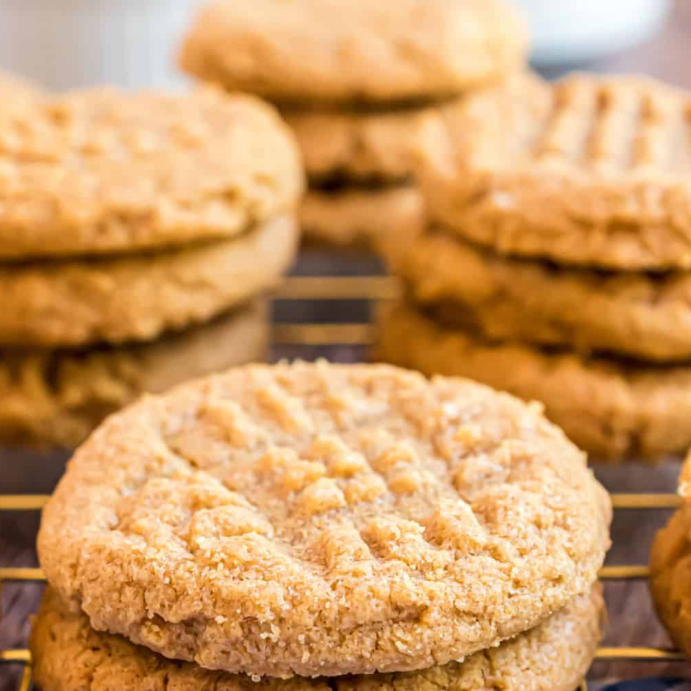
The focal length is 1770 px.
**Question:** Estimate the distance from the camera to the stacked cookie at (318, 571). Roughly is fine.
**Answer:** Roughly 23 cm from the viewpoint.

